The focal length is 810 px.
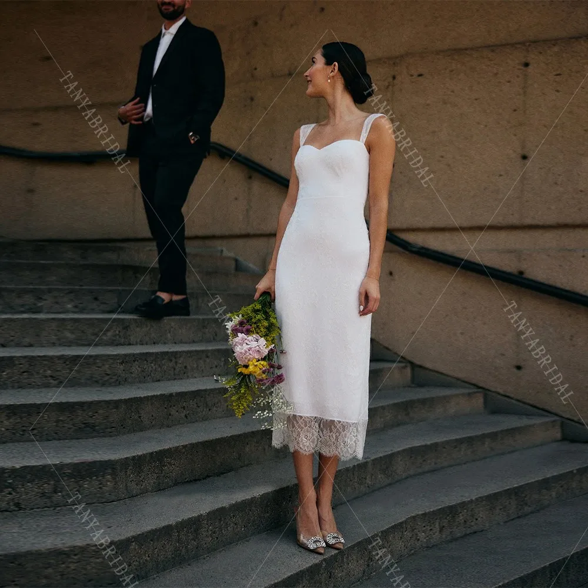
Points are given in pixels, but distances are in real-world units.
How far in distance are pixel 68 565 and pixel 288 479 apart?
1196 mm

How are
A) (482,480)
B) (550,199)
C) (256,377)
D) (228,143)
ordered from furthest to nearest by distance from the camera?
(228,143) → (550,199) → (482,480) → (256,377)

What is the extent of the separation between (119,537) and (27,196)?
206 inches

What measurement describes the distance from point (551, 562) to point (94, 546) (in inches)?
82.8

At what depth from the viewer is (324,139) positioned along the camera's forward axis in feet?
10.8

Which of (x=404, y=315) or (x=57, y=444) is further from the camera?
(x=404, y=315)

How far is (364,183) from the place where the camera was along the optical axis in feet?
10.6

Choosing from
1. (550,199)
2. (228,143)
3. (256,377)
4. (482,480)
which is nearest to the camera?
(256,377)

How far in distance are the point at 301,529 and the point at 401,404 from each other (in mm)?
1949

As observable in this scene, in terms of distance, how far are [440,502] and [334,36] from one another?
3821 millimetres

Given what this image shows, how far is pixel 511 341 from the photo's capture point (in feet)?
18.2

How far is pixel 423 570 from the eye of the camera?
11.7ft

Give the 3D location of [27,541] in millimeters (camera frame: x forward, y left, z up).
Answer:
(2607, 856, -795)

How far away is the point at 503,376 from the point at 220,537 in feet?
10.1

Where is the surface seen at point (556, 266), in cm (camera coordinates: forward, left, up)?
(538, -174, 18)

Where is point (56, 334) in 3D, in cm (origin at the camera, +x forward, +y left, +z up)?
(404, 118, -20)

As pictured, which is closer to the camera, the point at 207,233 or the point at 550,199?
the point at 550,199

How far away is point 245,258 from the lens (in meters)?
6.68

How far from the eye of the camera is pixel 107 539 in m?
2.65

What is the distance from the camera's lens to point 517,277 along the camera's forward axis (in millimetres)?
5414

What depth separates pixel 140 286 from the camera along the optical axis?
516cm

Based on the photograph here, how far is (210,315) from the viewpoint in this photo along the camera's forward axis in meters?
5.15
